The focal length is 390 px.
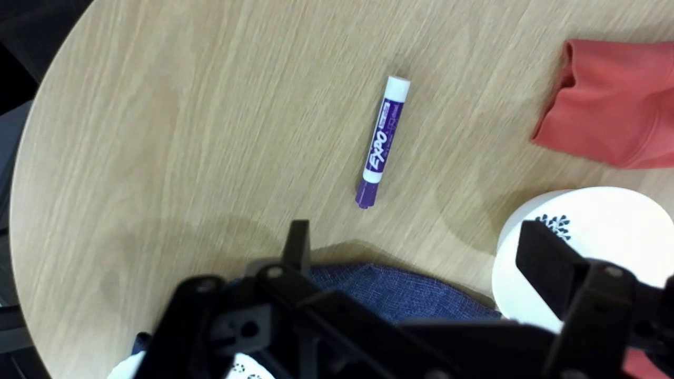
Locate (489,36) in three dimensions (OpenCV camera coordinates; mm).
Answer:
(121, -126, 313)

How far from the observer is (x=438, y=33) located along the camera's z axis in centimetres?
31.2

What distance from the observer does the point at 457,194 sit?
0.37 metres

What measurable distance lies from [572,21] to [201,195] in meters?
0.35

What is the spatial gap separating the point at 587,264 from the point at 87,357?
1.643 ft

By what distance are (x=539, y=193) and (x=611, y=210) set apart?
58mm

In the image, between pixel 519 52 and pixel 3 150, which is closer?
pixel 519 52

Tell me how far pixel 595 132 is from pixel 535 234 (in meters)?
0.24

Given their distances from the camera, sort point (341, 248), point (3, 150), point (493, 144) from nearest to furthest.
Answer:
point (493, 144), point (341, 248), point (3, 150)

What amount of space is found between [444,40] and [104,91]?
28.4 centimetres

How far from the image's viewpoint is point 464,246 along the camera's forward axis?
15.21 inches

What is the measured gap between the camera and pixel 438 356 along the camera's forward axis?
75 millimetres

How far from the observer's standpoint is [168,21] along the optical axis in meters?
0.30

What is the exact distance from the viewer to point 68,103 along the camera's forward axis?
1.061 ft

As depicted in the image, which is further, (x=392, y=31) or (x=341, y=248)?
(x=341, y=248)

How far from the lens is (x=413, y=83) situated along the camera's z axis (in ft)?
1.07

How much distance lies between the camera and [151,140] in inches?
13.39

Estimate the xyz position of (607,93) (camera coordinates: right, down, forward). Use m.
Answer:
(0.216, -0.079, 0.313)

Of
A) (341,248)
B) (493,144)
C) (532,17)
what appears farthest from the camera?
(341,248)

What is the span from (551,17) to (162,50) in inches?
12.33

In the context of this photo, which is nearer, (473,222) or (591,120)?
(591,120)

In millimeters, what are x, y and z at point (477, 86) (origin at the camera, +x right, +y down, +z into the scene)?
(116, -89, 328)

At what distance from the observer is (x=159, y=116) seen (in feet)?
1.09
